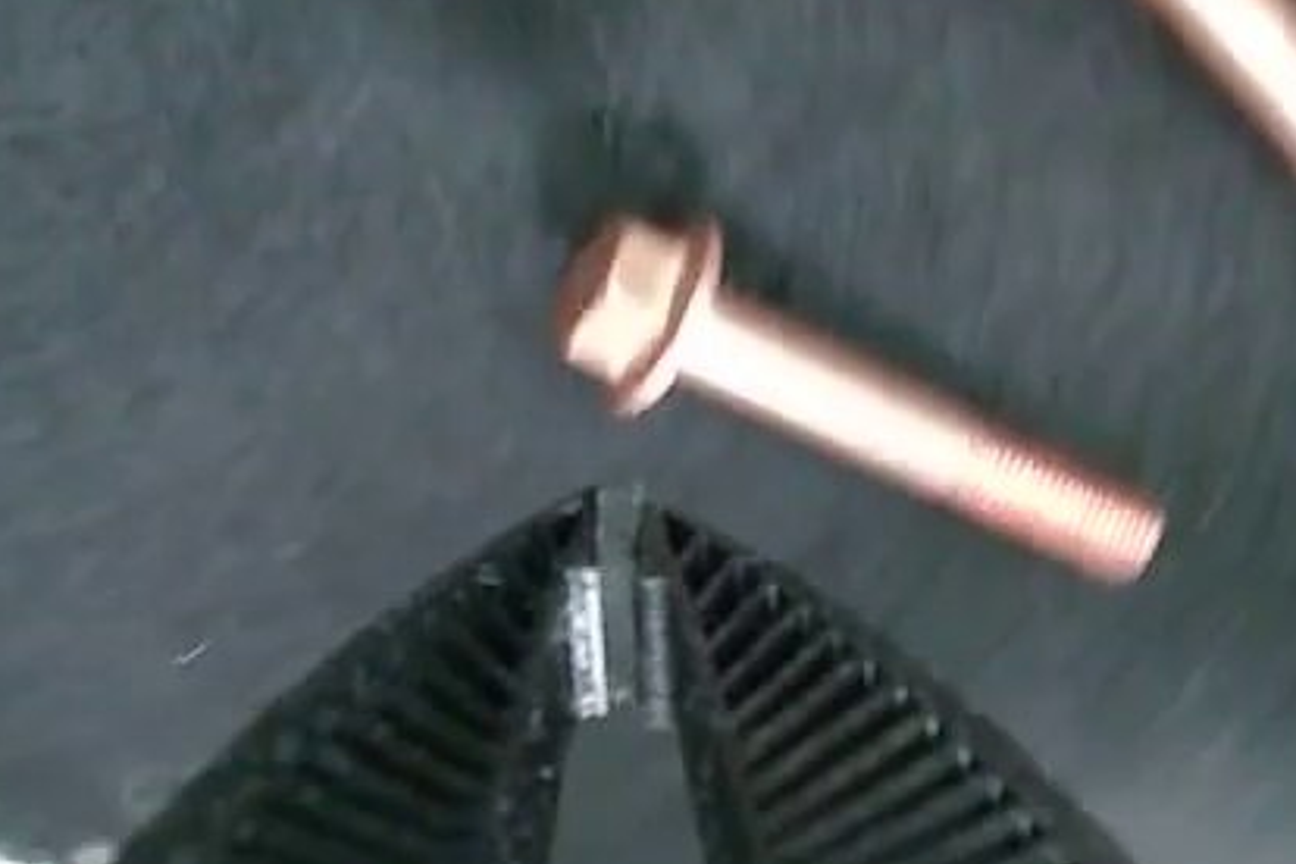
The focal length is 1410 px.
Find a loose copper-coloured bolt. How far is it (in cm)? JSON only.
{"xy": [846, 411], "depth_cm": 16.2}
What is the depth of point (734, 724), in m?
0.100
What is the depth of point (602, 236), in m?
0.156
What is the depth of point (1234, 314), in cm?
15.0
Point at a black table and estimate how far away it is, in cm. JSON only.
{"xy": [161, 79], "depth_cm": 15.5}
